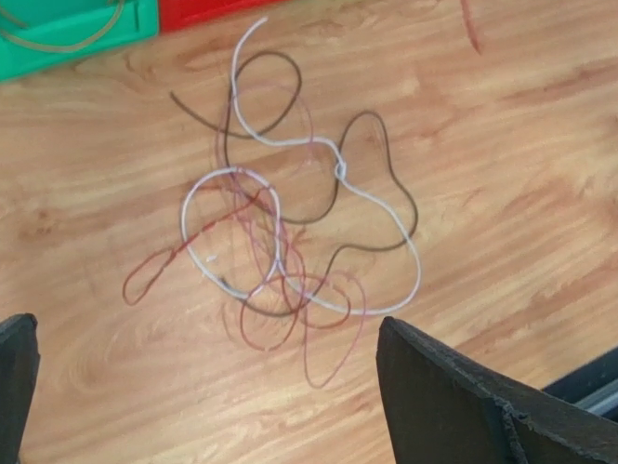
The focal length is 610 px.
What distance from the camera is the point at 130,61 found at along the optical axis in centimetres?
44.0

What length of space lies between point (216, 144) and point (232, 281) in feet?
0.347

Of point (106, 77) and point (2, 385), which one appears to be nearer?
point (2, 385)

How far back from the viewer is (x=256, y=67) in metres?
0.488

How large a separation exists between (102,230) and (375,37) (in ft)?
0.961

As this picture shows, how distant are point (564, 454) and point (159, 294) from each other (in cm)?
37.7

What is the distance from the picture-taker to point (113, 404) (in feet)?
1.312

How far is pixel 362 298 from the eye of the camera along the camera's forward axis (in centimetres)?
50.3

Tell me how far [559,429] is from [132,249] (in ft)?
1.221

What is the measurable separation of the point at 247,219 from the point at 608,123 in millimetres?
406

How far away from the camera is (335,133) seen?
0.513 metres

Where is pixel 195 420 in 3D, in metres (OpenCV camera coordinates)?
(-0.083, 0.137, 0.425)

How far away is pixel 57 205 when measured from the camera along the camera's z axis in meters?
0.400

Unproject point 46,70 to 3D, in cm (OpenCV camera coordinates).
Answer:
(-18.7, -11.6, 41.0)

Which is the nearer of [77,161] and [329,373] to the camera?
[77,161]

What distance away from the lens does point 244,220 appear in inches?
18.29

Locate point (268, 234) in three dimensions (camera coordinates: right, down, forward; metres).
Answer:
(-0.034, 0.002, 0.472)

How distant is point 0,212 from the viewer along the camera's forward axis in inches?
15.05

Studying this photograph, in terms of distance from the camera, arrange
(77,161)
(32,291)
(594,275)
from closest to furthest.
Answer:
(32,291) → (77,161) → (594,275)

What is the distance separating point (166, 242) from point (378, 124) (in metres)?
0.214

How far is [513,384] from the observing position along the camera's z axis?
0.350 ft

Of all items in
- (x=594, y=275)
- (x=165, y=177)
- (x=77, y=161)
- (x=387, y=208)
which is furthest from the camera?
(x=594, y=275)

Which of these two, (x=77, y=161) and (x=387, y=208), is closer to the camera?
(x=77, y=161)
